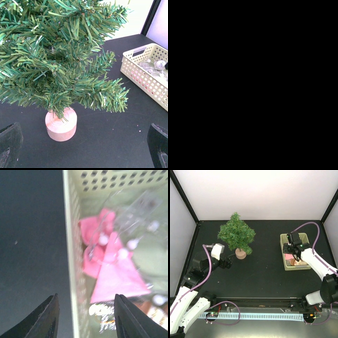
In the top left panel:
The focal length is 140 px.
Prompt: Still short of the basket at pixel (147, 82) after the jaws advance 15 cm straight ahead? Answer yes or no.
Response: yes

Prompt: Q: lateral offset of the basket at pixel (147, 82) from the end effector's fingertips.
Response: 21.4 cm to the right

